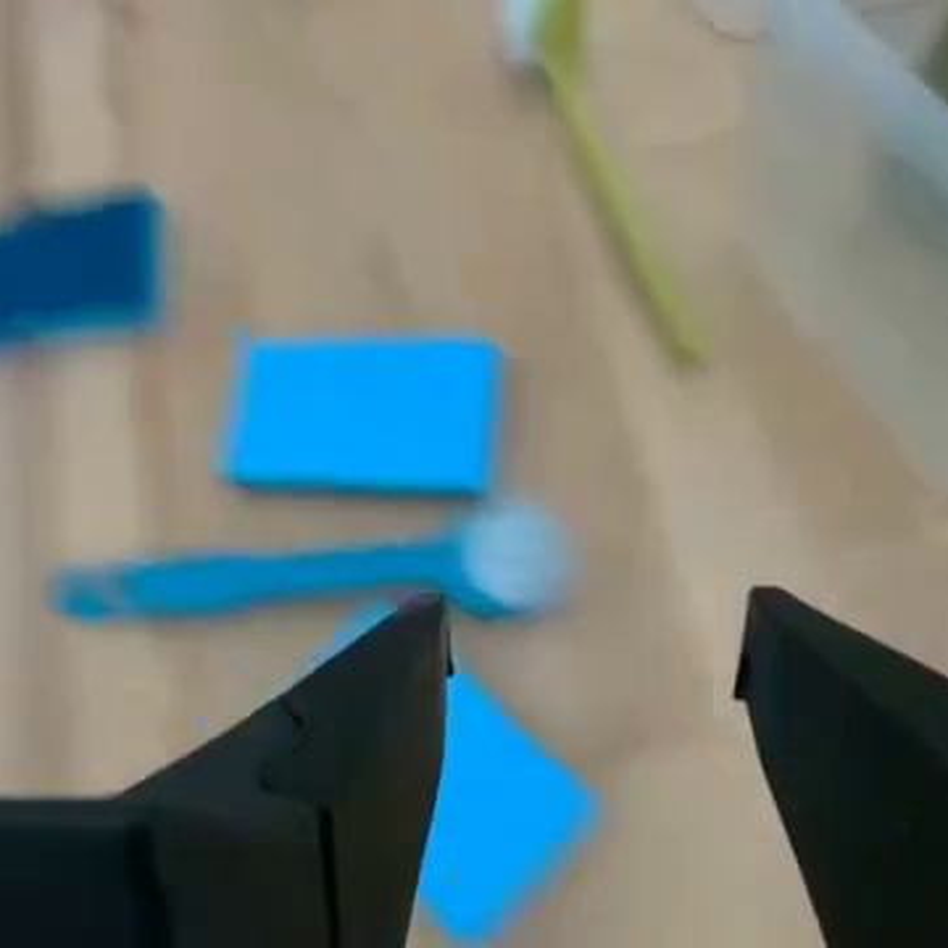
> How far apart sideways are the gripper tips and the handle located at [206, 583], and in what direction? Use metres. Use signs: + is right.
-0.123
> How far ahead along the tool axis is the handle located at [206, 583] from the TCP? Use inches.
7.3
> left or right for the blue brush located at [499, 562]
left
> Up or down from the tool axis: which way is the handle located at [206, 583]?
down
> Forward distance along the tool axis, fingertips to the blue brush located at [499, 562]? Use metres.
0.165
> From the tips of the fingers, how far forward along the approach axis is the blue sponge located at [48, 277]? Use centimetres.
28.3
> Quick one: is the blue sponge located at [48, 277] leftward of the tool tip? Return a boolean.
True
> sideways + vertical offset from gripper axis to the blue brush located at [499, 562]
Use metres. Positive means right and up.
[-0.014, -0.073]
